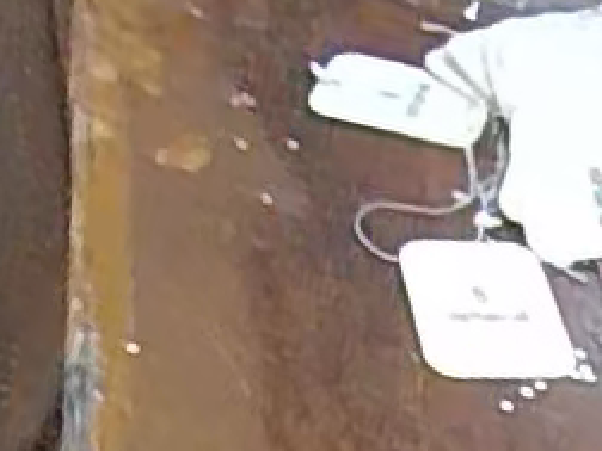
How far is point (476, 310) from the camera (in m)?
0.484
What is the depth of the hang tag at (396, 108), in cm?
58.0
